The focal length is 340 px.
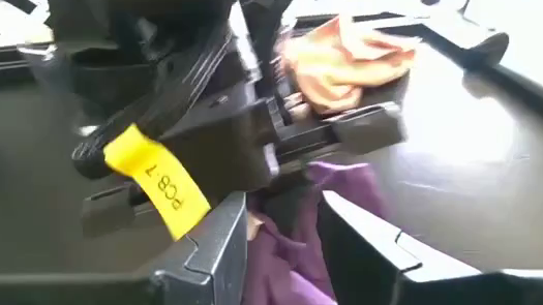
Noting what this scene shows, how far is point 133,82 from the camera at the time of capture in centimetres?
30.1

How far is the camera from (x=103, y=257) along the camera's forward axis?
244 millimetres

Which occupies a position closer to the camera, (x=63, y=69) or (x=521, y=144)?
(x=63, y=69)

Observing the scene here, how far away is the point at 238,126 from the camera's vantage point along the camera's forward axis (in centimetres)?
12.3

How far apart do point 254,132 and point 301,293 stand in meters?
0.103

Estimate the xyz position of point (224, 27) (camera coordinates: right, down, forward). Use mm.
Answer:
(-21, -56, 149)

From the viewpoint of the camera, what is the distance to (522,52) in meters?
0.492

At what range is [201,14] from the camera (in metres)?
0.145

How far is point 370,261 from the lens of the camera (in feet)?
0.227

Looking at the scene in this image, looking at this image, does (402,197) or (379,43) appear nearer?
(402,197)

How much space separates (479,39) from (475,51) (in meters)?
0.021

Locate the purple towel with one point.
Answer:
(331, 184)

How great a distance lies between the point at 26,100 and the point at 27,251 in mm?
227

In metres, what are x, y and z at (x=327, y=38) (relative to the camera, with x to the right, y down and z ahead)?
(0.075, -0.153, 0.453)

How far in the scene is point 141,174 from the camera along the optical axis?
0.389 ft

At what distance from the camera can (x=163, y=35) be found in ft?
0.543

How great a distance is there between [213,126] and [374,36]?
1.294ft

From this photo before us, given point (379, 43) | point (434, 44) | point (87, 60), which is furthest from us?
point (434, 44)
